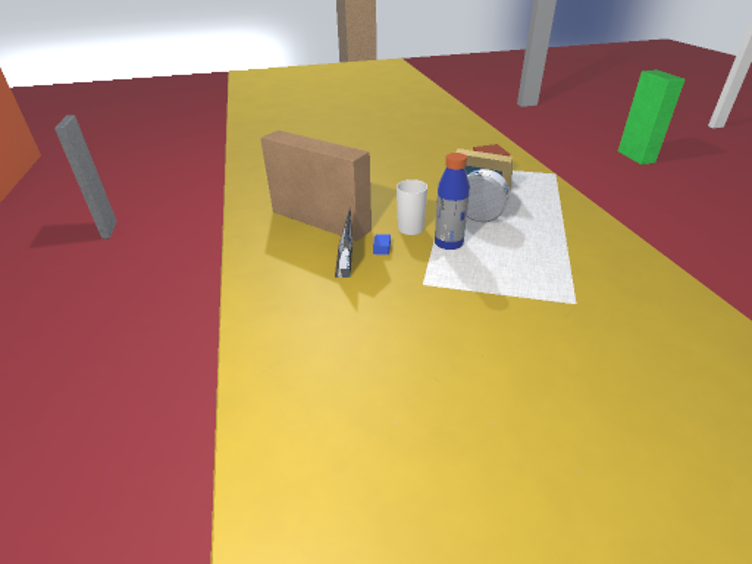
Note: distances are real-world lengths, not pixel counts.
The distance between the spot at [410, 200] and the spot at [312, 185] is 0.16 meters.
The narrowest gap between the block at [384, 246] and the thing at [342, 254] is 0.03 meters.
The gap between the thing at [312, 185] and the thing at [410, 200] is 0.04 meters.
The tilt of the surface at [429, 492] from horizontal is 0 deg.
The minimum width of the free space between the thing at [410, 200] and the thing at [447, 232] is 0.03 meters.
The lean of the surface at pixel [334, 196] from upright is 0 deg.
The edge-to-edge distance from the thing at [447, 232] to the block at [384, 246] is 0.07 meters.
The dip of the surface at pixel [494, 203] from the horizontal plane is 90 deg.
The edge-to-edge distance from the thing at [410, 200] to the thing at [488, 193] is 0.06 meters.
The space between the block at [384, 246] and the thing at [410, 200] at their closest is 0.04 meters.
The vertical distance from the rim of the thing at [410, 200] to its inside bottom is 0.07 meters.
